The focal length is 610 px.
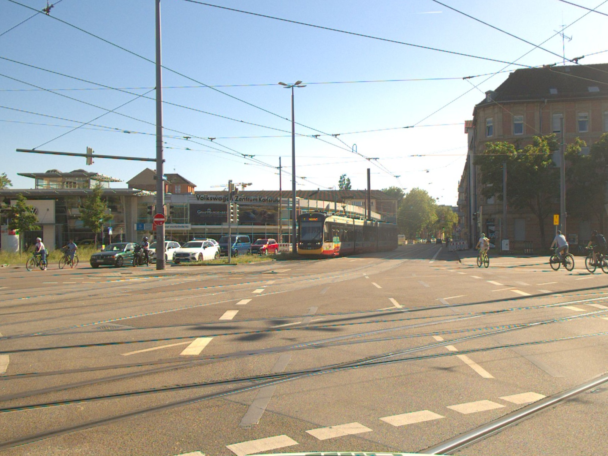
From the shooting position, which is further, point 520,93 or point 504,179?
point 520,93

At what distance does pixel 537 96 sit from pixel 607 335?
61.6m

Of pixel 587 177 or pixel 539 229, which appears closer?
pixel 587 177

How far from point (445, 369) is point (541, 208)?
62728 mm

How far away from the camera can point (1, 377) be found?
6.92 metres

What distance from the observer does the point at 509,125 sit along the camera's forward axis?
65841mm

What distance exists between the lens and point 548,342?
865 cm

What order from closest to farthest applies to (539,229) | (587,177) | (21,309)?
1. (21,309)
2. (587,177)
3. (539,229)

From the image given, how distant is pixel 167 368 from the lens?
738 cm

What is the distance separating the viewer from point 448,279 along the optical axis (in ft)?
67.0

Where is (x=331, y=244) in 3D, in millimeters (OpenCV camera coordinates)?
(2177, 1189, 47860)

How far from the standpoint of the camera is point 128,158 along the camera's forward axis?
31.6 metres

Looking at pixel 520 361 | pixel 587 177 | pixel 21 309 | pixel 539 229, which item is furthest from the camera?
pixel 539 229

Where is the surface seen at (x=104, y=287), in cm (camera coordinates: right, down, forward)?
(-632, 181, 1963)

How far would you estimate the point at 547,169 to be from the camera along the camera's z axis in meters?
55.5

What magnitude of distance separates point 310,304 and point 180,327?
3906 mm

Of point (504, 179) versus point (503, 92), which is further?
point (503, 92)

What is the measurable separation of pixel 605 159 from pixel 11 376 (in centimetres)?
6040

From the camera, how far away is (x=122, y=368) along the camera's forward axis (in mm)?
7185

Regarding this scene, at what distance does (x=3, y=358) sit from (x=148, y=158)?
24.5m

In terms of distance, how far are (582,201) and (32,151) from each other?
1877 inches

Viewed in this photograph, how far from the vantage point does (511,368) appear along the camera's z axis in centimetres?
693

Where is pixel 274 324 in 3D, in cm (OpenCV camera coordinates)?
(-52, 161, 1073)
